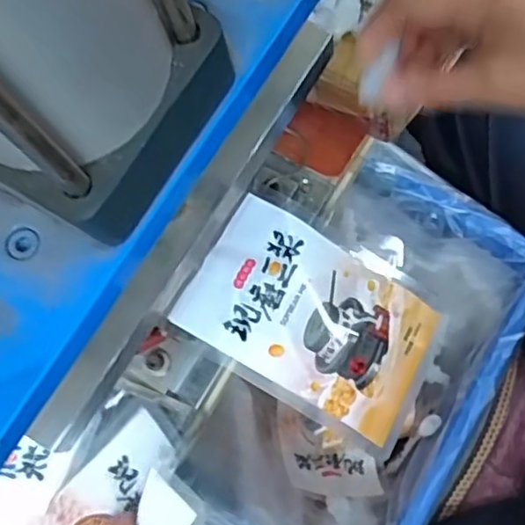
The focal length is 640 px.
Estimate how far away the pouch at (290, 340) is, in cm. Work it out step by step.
Endpoints: (205, 257), (413, 391)
Physical span ≈ 15.1 cm
Span in the image = √((413 - 205)² + (391 - 257)²) = 247 px
Depth = focal length · physical span / span in the image = 640 · 15.1 / 247 = 39.1 cm
